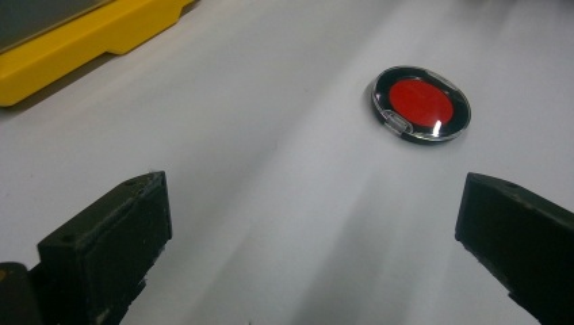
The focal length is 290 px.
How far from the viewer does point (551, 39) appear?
24.9cm

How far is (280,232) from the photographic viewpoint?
0.456ft

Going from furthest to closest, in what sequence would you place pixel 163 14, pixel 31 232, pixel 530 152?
pixel 163 14 → pixel 530 152 → pixel 31 232

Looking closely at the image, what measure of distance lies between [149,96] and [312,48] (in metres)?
0.117

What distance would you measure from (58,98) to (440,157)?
225 millimetres

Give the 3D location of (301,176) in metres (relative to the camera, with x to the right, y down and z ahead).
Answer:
(0.007, 0.007, 0.156)

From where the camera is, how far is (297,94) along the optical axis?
0.619ft

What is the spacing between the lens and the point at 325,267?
0.433 ft

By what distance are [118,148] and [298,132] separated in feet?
0.323

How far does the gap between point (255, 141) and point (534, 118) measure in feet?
0.613

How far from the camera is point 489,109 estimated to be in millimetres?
197

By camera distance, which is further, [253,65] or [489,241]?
[253,65]

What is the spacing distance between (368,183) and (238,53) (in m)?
0.127

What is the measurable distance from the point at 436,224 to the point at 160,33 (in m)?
0.217

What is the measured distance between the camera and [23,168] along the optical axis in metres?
0.144

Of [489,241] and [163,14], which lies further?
[163,14]

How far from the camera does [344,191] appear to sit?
15.4cm

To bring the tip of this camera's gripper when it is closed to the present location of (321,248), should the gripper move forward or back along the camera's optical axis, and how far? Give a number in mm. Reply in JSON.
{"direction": "forward", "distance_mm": 23}

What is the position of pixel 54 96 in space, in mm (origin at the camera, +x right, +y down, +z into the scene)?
(-135, -38, 170)

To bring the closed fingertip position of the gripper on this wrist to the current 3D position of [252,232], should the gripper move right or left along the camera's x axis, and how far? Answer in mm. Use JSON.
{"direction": "left", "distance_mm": 26}

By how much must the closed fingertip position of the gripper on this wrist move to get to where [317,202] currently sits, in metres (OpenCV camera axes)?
(0.006, 0.013, 0.035)

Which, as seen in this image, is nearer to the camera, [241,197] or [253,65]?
[241,197]

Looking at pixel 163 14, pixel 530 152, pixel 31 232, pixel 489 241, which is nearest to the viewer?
pixel 489 241

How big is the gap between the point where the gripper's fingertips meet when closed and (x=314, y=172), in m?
0.045

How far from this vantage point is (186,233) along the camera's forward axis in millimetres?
135

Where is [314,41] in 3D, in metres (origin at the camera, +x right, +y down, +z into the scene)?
(0.021, -0.091, 0.220)

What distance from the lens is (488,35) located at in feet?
0.805
